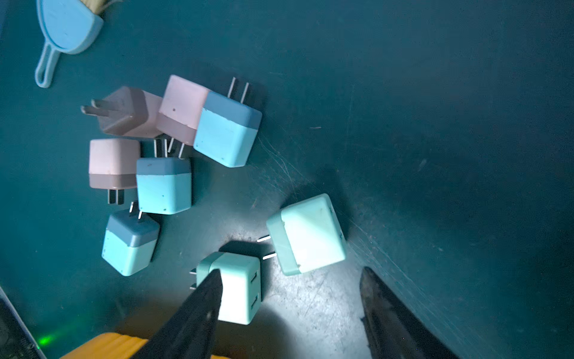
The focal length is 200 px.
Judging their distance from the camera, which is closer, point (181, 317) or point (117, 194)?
point (181, 317)

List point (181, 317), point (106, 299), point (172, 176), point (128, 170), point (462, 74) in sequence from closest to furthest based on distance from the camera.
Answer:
point (181, 317), point (462, 74), point (172, 176), point (128, 170), point (106, 299)

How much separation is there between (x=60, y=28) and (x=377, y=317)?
1.337ft

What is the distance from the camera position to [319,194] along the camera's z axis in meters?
0.154

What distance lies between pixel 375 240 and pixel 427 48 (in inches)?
4.90

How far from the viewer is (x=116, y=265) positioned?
18.9cm

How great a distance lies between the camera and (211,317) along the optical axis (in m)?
0.087

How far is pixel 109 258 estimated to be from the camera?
192mm

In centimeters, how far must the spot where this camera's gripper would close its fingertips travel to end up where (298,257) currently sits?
3.8

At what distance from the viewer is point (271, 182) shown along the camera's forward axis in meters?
0.166

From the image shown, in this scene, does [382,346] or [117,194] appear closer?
[382,346]

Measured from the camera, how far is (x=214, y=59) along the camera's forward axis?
0.181m

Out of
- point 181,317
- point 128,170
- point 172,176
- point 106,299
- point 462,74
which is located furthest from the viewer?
point 106,299

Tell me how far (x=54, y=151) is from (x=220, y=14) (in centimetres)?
27.5

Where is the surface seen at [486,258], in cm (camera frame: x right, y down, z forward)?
(12.3, 5.1, 12.4)

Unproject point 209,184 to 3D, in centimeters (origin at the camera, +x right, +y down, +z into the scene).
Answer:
(-7.1, 1.2, 18.5)

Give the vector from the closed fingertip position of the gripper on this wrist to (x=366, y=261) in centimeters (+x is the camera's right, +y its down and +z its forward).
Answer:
(5.7, 1.1, 5.0)

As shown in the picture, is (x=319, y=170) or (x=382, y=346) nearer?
(x=382, y=346)

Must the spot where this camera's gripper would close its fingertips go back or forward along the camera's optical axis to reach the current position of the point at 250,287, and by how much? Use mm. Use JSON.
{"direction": "forward", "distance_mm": 55}

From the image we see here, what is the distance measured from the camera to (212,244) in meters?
0.186

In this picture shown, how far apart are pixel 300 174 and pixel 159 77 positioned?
170mm

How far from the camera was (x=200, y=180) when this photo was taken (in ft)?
0.618

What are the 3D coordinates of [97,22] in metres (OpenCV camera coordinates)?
(-0.208, -0.152, 0.221)

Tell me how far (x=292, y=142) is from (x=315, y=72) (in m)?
0.052

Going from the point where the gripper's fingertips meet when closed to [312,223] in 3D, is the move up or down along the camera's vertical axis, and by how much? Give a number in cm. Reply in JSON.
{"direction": "up", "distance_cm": 1.9}

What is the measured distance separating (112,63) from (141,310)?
0.253 m

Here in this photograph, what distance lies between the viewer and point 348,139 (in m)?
0.147
